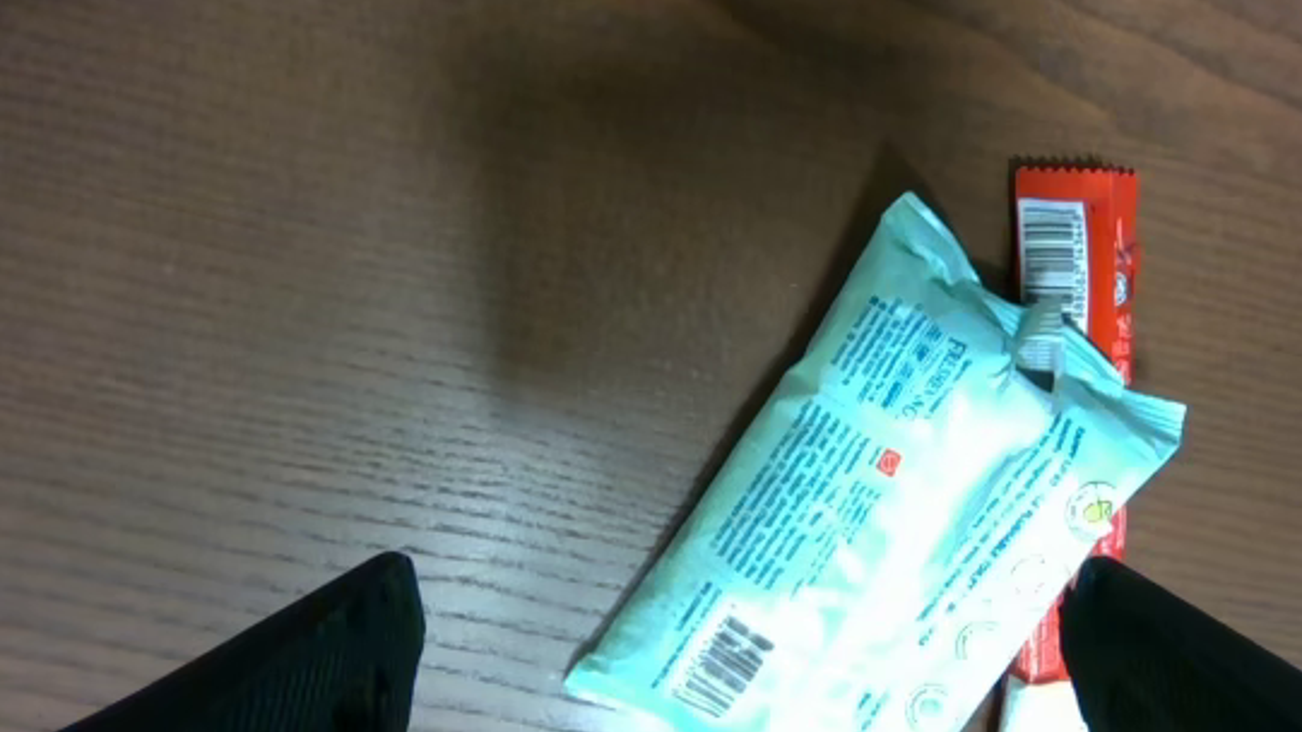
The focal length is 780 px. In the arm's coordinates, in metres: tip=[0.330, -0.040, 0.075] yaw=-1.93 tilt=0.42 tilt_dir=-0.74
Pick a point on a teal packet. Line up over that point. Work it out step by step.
Teal packet: at (901, 518)
Going straight down, the gripper lands at: (673, 443)
Error right in the image ≈ 0.046 m
Error up in the image ≈ -0.012 m
Image right, in the arm's axes = (cos(yaw), sin(yaw)) = (cos(-1.93), sin(-1.93)) = (-0.352, -0.936)
Image up, in the arm's axes = (-sin(yaw), cos(yaw)) = (0.936, -0.352)
Move = error right * image right + error up * image up = 0.046 * (-0.352, -0.936) + (-0.012) * (0.936, -0.352) = (-0.027, -0.039) m
Goal = tip + move = (0.330, -0.040) + (-0.027, -0.039) = (0.303, -0.079) m
Distance to move = sqrt((-0.027)^2 + (-0.039)^2) = 0.047 m
Lined up before moving (within 0.02 m)? 0.047 >= 0.02, so no
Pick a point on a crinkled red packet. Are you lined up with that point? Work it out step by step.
Crinkled red packet: at (1076, 201)
Going straight down, the gripper lands at: (673, 443)
Error right in the image ≈ 0.094 m
Error up in the image ≈ 0.057 m
Image right, in the arm's axes = (cos(yaw), sin(yaw)) = (cos(-1.93), sin(-1.93)) = (-0.352, -0.936)
Image up, in the arm's axes = (-sin(yaw), cos(yaw)) = (0.936, -0.352)
Move = error right * image right + error up * image up = 0.094 * (-0.352, -0.936) + 0.057 * (0.936, -0.352) = (0.020, -0.108) m
Goal = tip + move = (0.330, -0.040) + (0.020, -0.108) = (0.350, -0.148) m
Distance to move = sqrt(0.020^2 + (-0.108)^2) = 0.110 m
Lined up (within 0.02 m)? 0.110 >= 0.02, so no
